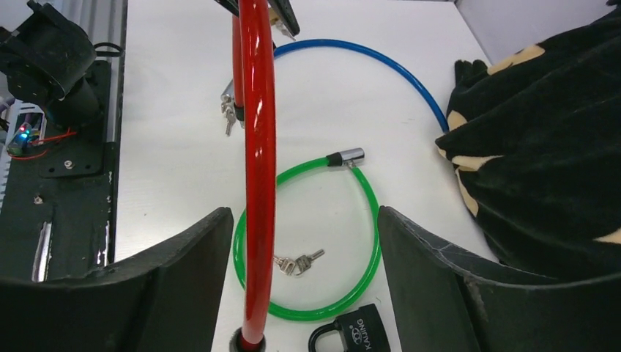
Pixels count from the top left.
**Quick one: depth of the key @ column 305, row 260? (Unit: centimeters)**
40.4cm

**Checking: how far is the black padlock from my camera right now? (Unit: centimeters)**
35.8cm

**Identify whether the black padlock is left or right of the gripper in the image.**
right

